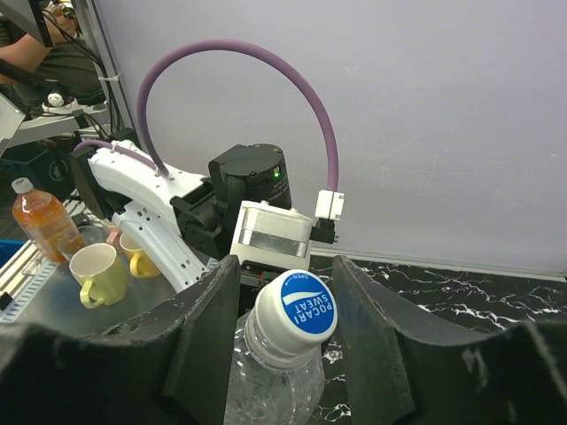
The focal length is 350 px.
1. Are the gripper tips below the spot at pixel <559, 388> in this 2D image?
no
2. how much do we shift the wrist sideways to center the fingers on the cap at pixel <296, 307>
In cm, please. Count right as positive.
0.5
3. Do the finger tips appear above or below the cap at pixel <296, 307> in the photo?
above
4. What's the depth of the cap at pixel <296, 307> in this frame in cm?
12.9
